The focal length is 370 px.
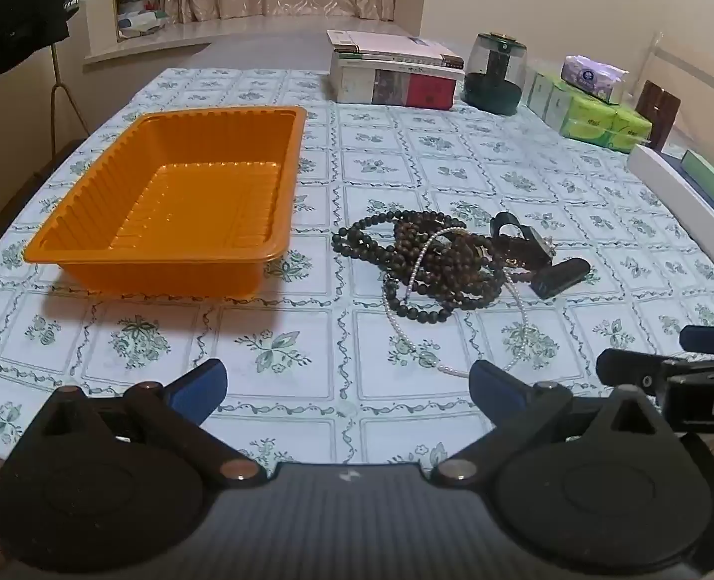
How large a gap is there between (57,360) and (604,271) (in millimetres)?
516

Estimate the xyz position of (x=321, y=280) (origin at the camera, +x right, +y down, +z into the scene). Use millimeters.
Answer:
(-29, -7, 295)

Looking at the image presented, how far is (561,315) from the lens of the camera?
293mm

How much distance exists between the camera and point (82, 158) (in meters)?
0.39

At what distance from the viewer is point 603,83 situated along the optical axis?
56.8 centimetres

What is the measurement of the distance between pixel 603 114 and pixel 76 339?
89.0cm

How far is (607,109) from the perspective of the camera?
567mm

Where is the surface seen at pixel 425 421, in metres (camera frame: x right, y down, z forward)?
(0.044, 0.084, 0.224)

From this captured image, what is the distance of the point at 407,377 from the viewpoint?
24.5 centimetres

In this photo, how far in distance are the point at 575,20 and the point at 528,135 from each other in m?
1.28

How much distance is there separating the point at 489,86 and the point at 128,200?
0.65 m

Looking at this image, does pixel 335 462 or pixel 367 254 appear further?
pixel 367 254

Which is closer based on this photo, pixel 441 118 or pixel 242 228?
pixel 242 228

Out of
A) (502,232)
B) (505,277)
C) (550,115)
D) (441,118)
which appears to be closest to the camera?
(505,277)

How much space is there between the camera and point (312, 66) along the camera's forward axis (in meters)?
0.74

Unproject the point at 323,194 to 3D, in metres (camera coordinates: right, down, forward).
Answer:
(-0.035, -0.099, 0.377)

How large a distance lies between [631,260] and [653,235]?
11.9 centimetres

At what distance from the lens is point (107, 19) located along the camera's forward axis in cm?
106.7

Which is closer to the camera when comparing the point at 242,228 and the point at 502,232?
the point at 242,228

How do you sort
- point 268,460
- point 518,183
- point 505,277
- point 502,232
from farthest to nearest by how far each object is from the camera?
point 518,183
point 502,232
point 505,277
point 268,460

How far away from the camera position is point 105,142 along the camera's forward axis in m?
0.42

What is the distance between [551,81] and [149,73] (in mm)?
1505

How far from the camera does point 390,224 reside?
1.174 feet
